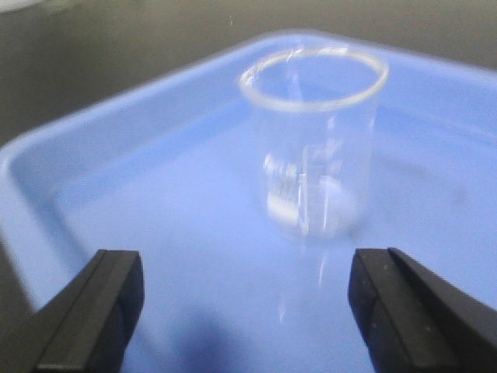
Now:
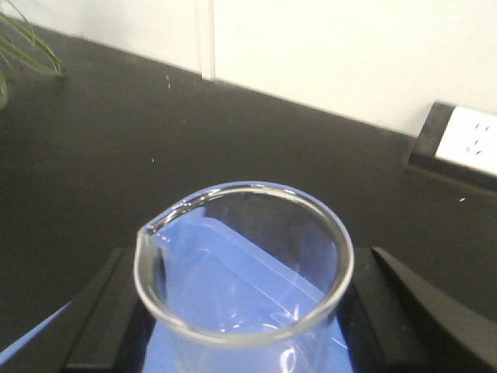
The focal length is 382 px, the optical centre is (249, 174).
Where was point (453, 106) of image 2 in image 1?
out of view
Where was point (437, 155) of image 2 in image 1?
out of view
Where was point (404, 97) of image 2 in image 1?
out of view
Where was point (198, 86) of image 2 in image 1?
out of view
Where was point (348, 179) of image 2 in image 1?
[491, 26]
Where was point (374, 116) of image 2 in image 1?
out of view
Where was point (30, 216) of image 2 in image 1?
[97, 63]
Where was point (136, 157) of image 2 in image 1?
[214, 23]
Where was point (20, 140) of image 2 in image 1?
[94, 19]
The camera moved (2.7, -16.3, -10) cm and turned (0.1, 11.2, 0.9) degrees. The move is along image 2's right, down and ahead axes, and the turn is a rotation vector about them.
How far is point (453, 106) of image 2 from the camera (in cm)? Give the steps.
Match in image 1: out of view, so can't triangulate
Depth by eye ≈ 57.6 cm
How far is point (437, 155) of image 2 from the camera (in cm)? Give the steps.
Match in image 1: out of view, so can't triangulate
Depth by eye ≈ 54.4 cm
